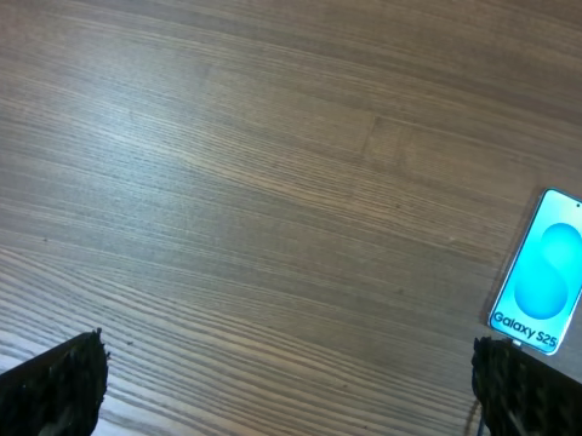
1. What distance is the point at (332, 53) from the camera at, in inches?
approximately 15.0 in
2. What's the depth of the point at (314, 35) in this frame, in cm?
approximately 38.2 cm
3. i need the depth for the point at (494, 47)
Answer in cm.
approximately 38.3 cm
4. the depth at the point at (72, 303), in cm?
approximately 36.6 cm
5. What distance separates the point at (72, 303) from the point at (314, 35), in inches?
approximately 13.5 in
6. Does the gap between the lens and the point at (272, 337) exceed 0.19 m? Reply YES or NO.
YES
